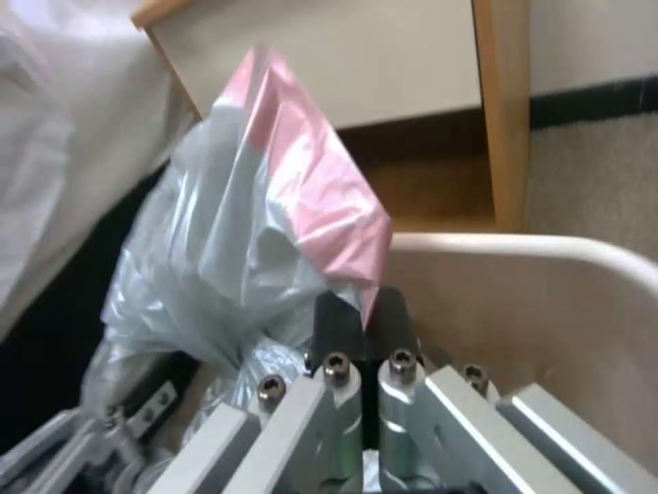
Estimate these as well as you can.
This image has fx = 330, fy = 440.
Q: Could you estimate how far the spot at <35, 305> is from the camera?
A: 35.2 cm
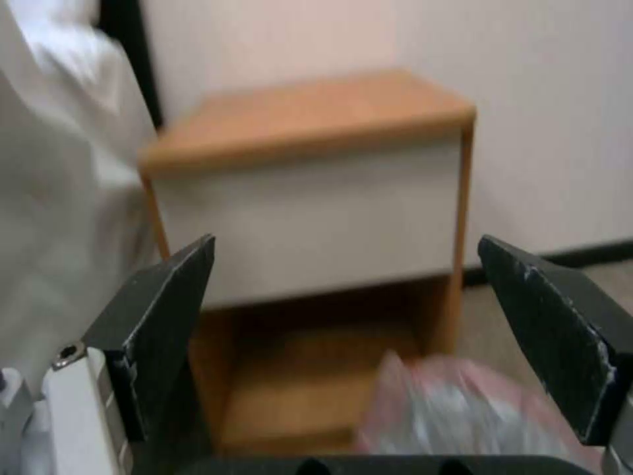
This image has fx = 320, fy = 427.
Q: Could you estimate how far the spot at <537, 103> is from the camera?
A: 68.5 cm
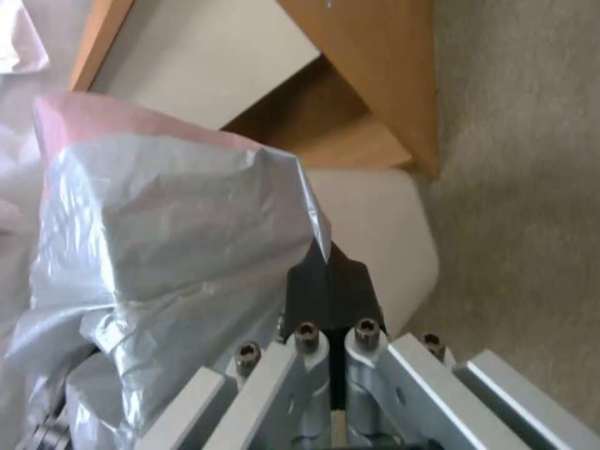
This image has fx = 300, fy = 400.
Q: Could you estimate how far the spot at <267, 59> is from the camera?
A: 31.1 cm
